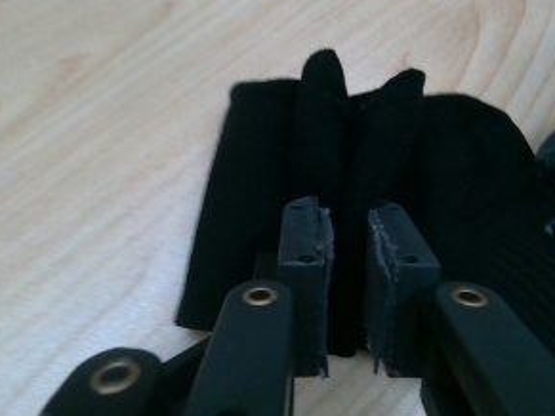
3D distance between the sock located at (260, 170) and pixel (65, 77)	3.8 inches
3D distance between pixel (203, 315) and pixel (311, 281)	1.5 inches
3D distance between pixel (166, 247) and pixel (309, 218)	2.3 inches
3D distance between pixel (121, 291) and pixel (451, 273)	3.7 inches
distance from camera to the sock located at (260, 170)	5.1 inches
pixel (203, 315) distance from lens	4.0 inches
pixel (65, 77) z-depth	6.6 inches
